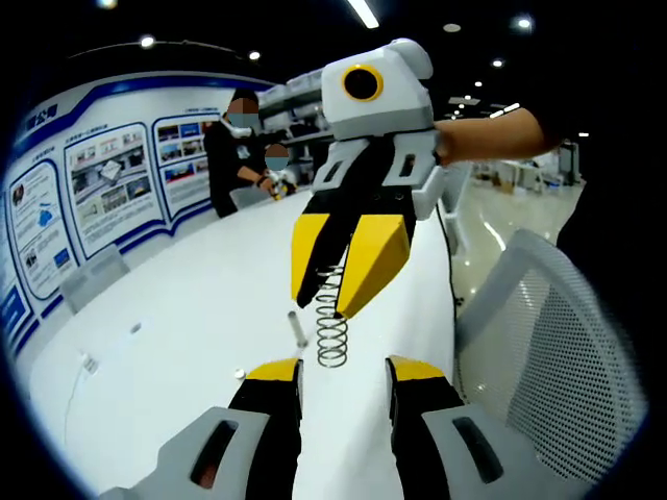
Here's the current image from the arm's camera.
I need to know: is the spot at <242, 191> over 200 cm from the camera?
No
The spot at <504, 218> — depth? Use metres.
The depth is 2.368 m.
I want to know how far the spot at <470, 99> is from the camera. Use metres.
That's 3.452 m.
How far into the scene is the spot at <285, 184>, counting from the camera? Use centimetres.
Somewhere near 145.5 cm.
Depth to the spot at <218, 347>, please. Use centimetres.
Around 29.0 cm.
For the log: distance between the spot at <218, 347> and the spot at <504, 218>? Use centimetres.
327.1 cm
